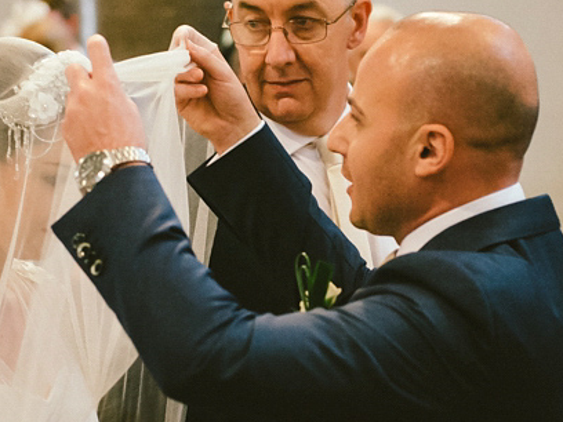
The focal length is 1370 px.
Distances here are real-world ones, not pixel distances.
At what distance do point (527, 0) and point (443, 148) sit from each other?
34.6ft

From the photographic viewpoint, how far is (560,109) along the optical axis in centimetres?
1189

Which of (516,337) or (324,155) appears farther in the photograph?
(324,155)

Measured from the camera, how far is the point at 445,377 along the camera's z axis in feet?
4.84

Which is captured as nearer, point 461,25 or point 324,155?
point 461,25

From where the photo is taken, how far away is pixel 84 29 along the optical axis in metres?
6.77

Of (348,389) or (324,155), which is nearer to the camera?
(348,389)

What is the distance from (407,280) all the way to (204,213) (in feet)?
2.22

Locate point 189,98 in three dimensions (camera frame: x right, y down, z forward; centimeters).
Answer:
(-13, -16, 192)

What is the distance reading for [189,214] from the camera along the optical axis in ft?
7.04

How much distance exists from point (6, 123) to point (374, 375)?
2.56 ft

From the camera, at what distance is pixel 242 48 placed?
247 cm

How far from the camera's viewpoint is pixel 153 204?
4.91 ft

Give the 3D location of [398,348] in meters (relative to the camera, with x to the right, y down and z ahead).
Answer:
(0.12, 0.15, 1.46)

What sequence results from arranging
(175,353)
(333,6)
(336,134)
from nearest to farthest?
(175,353) → (336,134) → (333,6)

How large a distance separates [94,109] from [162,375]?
34cm

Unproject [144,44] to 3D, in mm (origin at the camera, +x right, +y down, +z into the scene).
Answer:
(-577, -698, 5728)

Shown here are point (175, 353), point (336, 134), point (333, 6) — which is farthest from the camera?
point (333, 6)

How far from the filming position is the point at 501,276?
151cm

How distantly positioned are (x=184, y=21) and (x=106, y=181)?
414 centimetres

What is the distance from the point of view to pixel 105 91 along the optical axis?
1.58 metres

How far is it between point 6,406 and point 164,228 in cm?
62

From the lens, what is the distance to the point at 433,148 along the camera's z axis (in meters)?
1.56
